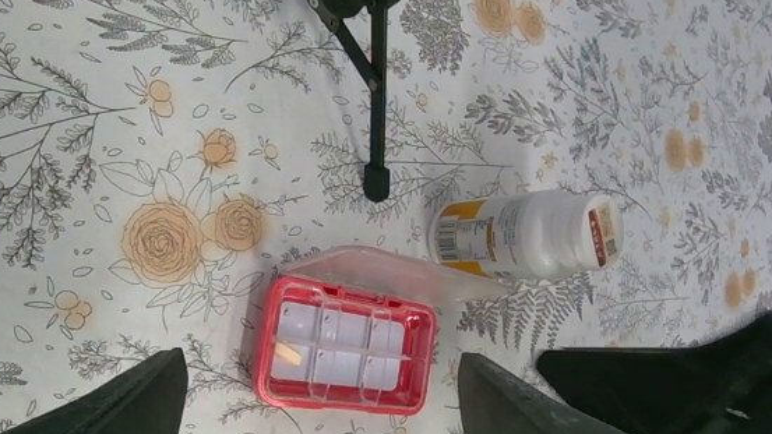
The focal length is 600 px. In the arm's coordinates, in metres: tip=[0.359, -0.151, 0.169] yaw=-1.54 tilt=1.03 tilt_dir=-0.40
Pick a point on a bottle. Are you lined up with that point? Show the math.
Bottle: at (545, 233)
Where the gripper would land, going straight down: (130, 334)
Offset right in the picture ≈ 0.187 m
Offset up in the picture ≈ 0.051 m
Picture right, in the arm's axes = (cos(yaw), sin(yaw)) = (cos(-1.54), sin(-1.54)) = (0.031, -1.000)
Picture up, in the arm's axes = (-sin(yaw), cos(yaw)) = (1.000, 0.031)
Move = offset right · picture right + offset up · picture up = 0.187 · (0.031, -1.000) + 0.051 · (1.000, 0.031) = (0.057, -0.185) m
New position = tip + move = (0.359, -0.151) + (0.057, -0.185) = (0.416, -0.336) m
Length of the move = √(0.057² + (-0.185)²) = 0.194 m
Lined up (within 0.02 m)? 0.194 ≥ 0.02, so no
